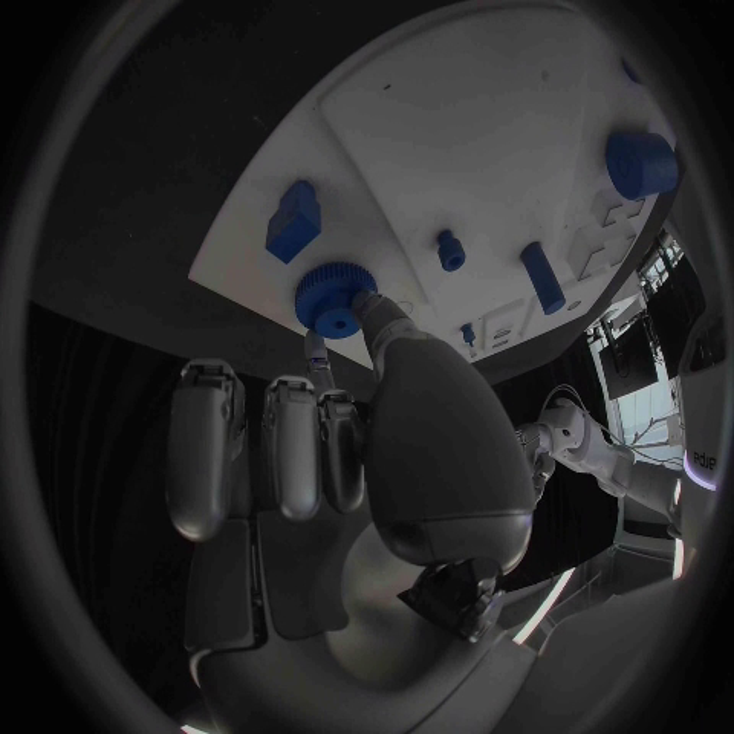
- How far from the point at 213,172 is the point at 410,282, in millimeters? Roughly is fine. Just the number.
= 137
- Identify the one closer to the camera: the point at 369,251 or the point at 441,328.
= point at 369,251
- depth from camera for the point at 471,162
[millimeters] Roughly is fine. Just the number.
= 62
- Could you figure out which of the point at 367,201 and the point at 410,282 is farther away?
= point at 410,282
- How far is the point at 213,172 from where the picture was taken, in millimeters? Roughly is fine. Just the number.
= 63
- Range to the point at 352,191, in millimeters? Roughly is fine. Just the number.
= 84
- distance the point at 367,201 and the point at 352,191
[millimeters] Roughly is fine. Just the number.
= 9
